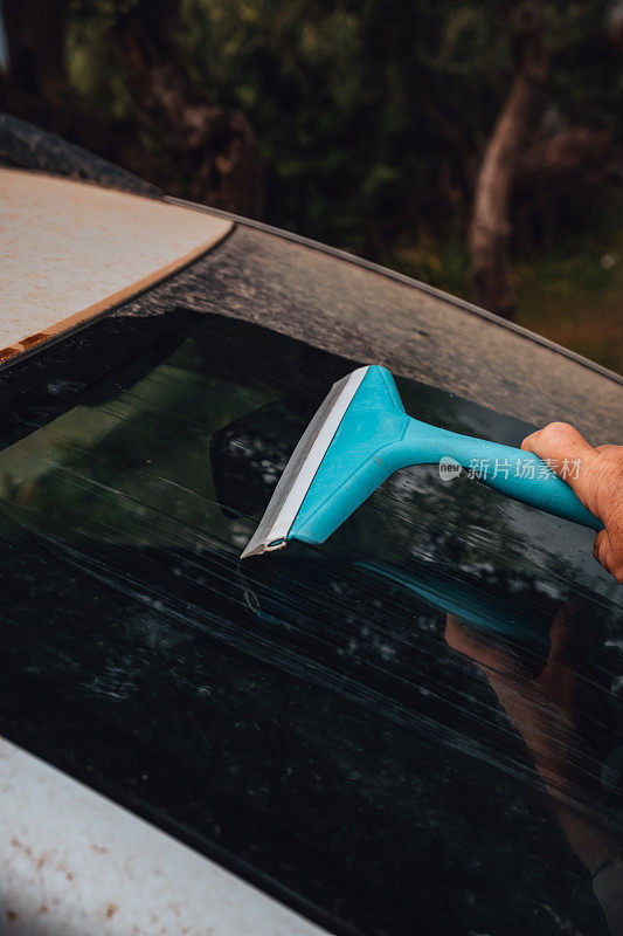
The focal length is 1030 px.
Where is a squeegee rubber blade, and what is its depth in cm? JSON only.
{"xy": [304, 466], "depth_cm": 68.9}
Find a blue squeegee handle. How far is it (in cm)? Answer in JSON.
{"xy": [503, 470], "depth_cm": 71.1}
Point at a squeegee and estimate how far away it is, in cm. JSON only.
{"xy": [379, 452], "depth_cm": 70.9}
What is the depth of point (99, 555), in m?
0.597
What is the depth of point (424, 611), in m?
0.623
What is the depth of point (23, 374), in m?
0.680
